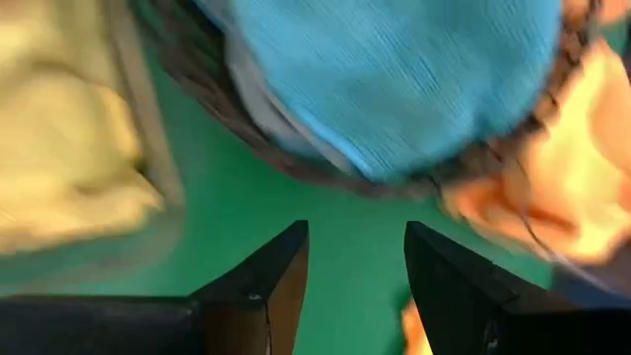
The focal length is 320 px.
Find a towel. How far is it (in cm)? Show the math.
Pixel: (406, 77)
Edge pixels: (270, 90), (539, 90)
Apparent size = 539 − 270 = 269 px
Actual size ≈ 15.0 cm
Depth = focal length × actual size / apparent size = 320 × 15.0 / 269 = 17.8 cm
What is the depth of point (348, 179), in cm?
18.5
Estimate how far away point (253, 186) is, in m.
0.260
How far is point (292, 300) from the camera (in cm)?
8.0
